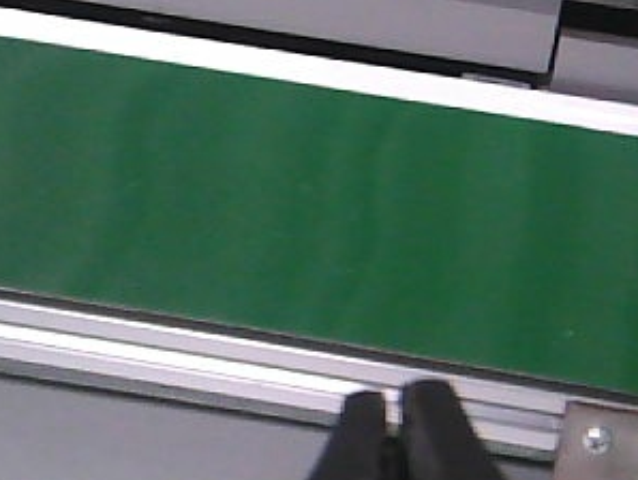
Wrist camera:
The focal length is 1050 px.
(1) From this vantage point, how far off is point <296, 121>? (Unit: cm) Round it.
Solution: 38
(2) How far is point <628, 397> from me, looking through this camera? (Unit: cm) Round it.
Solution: 27
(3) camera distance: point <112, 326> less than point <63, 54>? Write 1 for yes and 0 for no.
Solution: 1
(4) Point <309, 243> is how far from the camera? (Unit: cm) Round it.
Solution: 32
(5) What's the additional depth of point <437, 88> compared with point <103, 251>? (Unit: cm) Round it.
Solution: 25
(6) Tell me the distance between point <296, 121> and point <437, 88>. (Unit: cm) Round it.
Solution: 20
